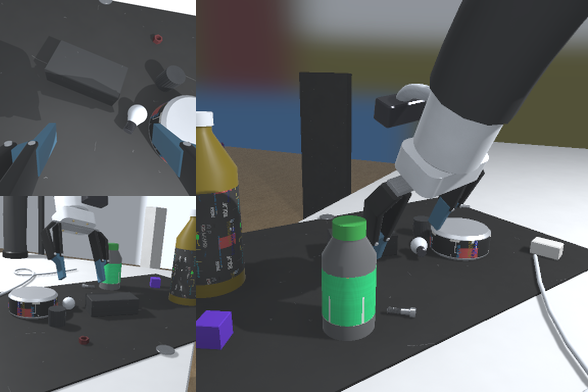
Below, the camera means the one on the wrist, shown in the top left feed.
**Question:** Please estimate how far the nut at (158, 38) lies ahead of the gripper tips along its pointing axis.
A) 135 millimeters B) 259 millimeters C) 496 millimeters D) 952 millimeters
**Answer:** A

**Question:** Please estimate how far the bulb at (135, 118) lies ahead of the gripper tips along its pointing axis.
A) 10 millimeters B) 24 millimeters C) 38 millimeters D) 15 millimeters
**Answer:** C

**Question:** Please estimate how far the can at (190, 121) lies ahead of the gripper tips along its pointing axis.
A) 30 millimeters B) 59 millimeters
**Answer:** A

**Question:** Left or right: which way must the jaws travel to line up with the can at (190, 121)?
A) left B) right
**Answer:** B

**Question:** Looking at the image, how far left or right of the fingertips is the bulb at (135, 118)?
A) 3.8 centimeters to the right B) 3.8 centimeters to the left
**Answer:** A

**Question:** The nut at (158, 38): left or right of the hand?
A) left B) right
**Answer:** B

